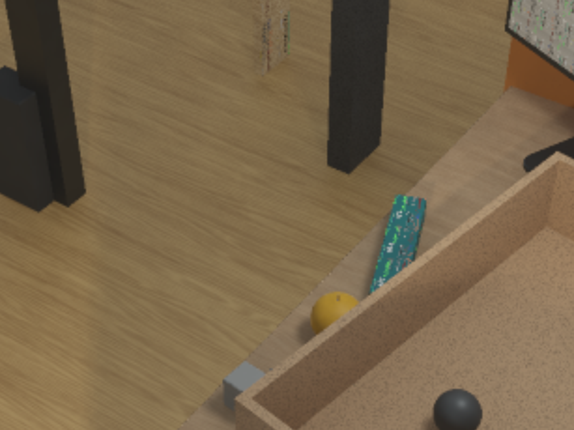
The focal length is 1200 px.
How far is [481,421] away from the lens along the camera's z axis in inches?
55.14

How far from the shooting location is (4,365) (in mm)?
2573

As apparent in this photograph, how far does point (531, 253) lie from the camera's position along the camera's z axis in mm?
1624

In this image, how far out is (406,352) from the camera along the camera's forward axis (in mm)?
1485

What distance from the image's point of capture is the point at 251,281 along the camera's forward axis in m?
2.775

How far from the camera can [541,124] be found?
6.080 ft

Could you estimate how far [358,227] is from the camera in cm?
292.0

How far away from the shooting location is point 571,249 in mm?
1630

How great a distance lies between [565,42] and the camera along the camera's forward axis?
171.3 cm
